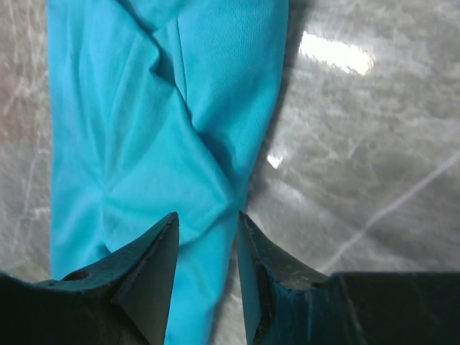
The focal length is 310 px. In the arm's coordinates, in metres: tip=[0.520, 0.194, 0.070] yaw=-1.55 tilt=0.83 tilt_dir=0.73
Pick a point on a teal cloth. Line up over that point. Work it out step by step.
Teal cloth: at (164, 82)
Going straight down, the gripper lands at: (243, 200)
Offset right in the picture: about -0.059 m
Offset up in the picture: about 0.066 m
Picture right, in the arm's axes = (cos(yaw), sin(yaw)) = (cos(-1.55), sin(-1.55)) = (0.021, -1.000)
Picture up, in the arm's axes = (-sin(yaw), cos(yaw)) = (1.000, 0.021)
Move = offset right * picture right + offset up * picture up = -0.059 * (0.021, -1.000) + 0.066 * (1.000, 0.021) = (0.065, 0.060) m
New position = tip + move = (0.520, 0.194) + (0.065, 0.060) = (0.585, 0.254) m
Distance to move = sqrt(0.065^2 + 0.060^2) = 0.088 m
Lined up before the move (within 0.02 m)? 0.088 >= 0.02, so no
